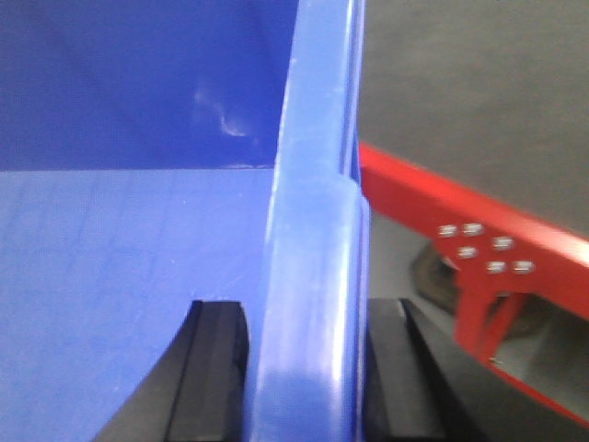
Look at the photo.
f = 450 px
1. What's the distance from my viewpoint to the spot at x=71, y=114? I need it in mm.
Close to 275 millimeters.
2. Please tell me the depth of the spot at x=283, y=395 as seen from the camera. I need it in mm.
I'd say 77 millimeters.
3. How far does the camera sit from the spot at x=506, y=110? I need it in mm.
623 millimeters or so.
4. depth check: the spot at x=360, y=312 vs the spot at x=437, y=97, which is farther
The spot at x=437, y=97 is farther.
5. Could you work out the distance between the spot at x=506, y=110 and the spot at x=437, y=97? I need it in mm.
Looks like 95 millimeters.
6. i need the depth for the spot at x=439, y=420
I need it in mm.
I'd say 75 millimeters.
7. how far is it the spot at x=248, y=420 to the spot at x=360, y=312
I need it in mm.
roughly 28 millimeters
